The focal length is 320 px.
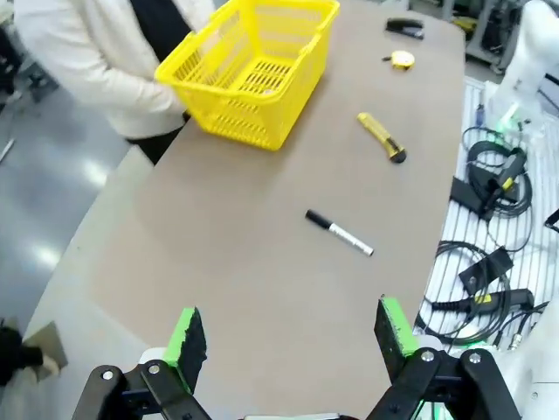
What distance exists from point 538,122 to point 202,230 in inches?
39.22

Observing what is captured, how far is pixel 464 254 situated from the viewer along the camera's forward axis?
0.64m

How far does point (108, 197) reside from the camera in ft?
5.70

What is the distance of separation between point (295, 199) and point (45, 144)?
8.319 ft

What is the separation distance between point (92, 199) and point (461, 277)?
1980mm

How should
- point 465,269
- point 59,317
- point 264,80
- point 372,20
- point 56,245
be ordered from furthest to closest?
point 56,245
point 59,317
point 372,20
point 264,80
point 465,269

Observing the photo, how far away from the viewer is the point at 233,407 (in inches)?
31.41

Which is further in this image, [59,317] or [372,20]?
[59,317]

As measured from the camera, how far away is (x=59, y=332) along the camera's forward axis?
139.4 centimetres

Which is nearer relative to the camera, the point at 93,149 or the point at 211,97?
the point at 211,97

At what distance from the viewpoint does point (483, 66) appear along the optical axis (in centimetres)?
191.7

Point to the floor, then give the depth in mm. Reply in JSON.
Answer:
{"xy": [61, 188], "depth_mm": 1853}

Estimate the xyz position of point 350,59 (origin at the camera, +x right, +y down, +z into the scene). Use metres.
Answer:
(0.190, -0.400, 0.749)

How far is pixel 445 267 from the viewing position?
0.63 meters

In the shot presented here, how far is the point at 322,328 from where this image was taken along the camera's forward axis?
0.48 m

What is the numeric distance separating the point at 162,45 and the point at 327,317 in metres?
0.68

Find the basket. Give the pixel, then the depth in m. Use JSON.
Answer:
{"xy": [236, 122], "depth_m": 0.565}

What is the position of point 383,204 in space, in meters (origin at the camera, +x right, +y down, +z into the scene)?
(0.194, -0.016, 0.563)

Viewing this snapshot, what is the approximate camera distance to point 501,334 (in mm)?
506
